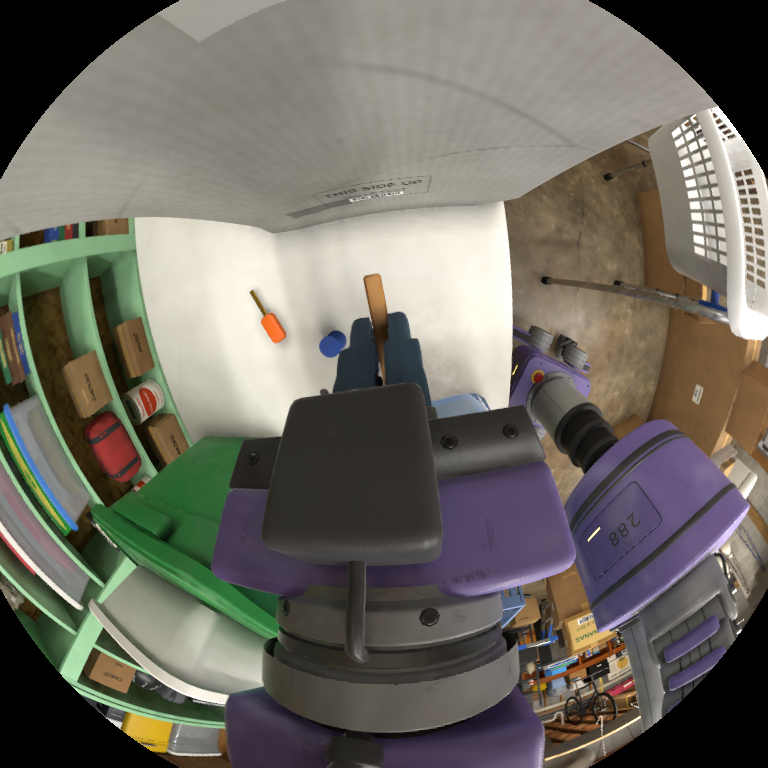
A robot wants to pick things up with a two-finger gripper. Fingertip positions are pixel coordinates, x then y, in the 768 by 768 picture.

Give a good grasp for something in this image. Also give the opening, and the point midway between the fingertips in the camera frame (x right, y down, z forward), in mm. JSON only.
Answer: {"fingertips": [[258, 321], [277, 306]], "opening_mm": 46, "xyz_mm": [-189, -114, 389]}

